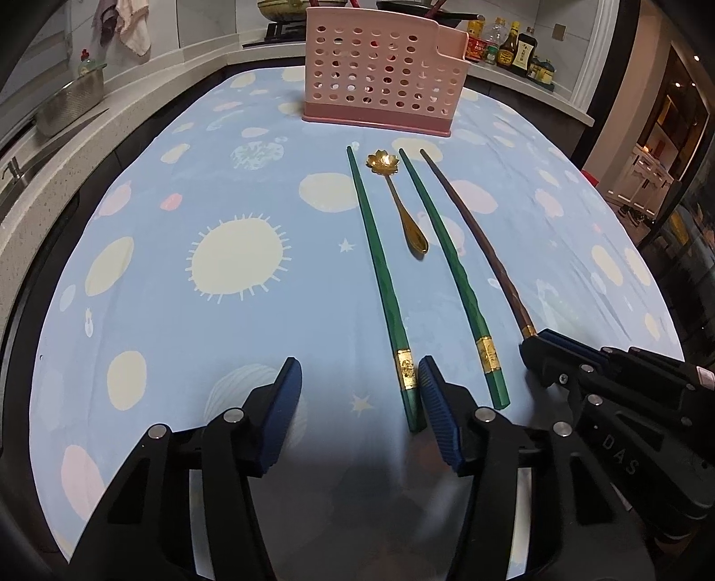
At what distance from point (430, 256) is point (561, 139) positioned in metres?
1.12

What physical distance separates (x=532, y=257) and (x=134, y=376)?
279 millimetres

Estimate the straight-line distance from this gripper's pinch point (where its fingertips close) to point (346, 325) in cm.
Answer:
2.0

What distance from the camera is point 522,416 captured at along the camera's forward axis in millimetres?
116

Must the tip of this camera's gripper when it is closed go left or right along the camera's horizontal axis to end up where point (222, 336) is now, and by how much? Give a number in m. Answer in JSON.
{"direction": "left", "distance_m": 0.069}

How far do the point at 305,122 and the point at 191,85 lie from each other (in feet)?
1.23

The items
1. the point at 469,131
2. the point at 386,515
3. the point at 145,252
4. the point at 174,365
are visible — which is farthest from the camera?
the point at 469,131

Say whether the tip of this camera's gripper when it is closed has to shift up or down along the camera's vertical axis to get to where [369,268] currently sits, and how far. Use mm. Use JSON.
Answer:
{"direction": "up", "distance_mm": 47}

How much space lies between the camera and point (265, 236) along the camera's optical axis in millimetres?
168

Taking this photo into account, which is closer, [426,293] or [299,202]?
[426,293]

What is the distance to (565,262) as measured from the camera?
18.7 centimetres

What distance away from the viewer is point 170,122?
0.34 metres

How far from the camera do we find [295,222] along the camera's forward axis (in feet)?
0.58

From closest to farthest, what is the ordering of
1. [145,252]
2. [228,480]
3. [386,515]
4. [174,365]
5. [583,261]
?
[228,480], [386,515], [174,365], [145,252], [583,261]

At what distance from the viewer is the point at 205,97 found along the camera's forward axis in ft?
1.18

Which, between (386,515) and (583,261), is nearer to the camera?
(386,515)

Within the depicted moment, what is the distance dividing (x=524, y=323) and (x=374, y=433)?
0.367ft

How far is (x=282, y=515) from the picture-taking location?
84 mm

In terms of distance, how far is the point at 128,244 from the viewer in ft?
0.50

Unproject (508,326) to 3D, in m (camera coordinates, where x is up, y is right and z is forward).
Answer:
(-0.022, 0.090, 0.147)

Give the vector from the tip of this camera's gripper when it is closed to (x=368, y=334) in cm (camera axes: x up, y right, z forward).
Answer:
(1.3, 0.5, 0.7)

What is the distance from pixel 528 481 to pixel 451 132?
36.9cm

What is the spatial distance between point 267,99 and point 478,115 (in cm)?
34.8

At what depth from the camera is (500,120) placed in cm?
39.0

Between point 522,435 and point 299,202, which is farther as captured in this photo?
point 299,202

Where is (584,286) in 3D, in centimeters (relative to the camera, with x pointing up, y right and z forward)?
(0.3, 19.1, 17.5)

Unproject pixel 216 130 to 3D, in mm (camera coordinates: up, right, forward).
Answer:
(187, -166, 250)
